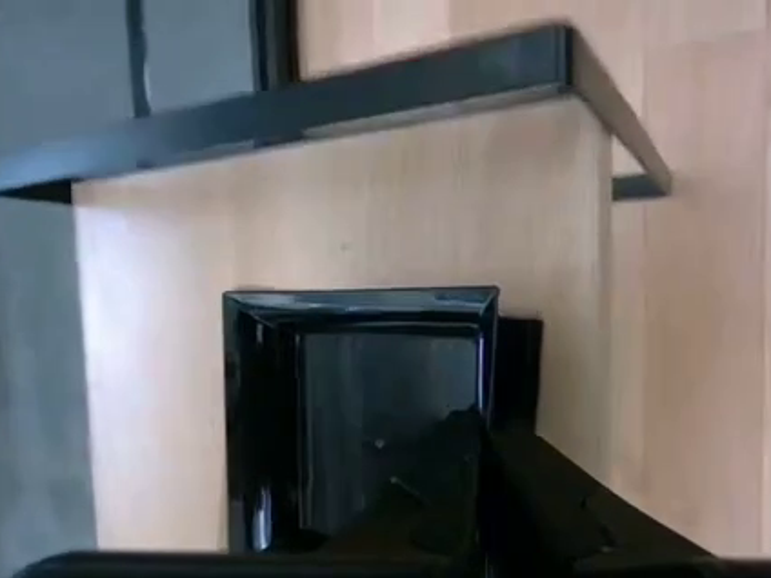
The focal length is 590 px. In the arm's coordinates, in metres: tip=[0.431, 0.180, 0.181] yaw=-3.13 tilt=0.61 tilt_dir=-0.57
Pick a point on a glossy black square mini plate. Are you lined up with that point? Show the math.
Glossy black square mini plate: pixel (357, 389)
Going straight down, the gripper lands at: (538, 412)
Offset right in the image ≈ -0.034 m
Offset up in the image ≈ 0.006 m
Image right, in the arm's axes = (cos(yaw), sin(yaw)) = (cos(-3.13), sin(-3.13)) = (-1.000, -0.012)
Image up, in the arm's axes = (-sin(yaw), cos(yaw)) = (0.012, -1.000)
Move = offset right × image right + offset up × image up = -0.034 × (-1.000, -0.012) + 0.006 × (0.012, -1.000) = (0.034, -0.006) m
Goal = tip + move = (0.431, 0.180) + (0.034, -0.006) = (0.465, 0.174) m
Distance to move = √(0.034² + (-0.006)²) = 0.035 m
Lined up (within 0.02 m)? 0.035 ≥ 0.02, so no
